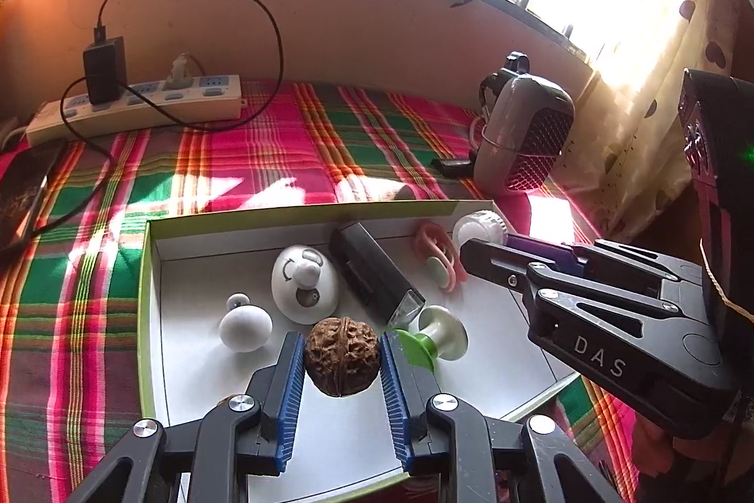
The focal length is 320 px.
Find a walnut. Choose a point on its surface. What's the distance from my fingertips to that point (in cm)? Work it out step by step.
Where the fingertips would meet: pixel (339, 342), depth ≈ 13.1 cm
Walnut: pixel (342, 350), depth ≈ 10.9 cm
Forward = object depth - fingertip depth = 10.9 - 13.1 = -2.2 cm
Right of the fingertips ≈ 0.1 cm
Down from the fingertips ≈ -0.3 cm
Total distance = √(forward² + right² + down²) = √((-2.2)² + 0.1² + (-0.3)²) = 2.2 cm
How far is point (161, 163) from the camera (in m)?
0.231
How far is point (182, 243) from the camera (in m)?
0.168
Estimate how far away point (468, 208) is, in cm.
22.7
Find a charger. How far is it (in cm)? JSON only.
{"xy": [105, 68], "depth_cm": 21.6}
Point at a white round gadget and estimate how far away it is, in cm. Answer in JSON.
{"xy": [245, 327], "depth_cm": 14.1}
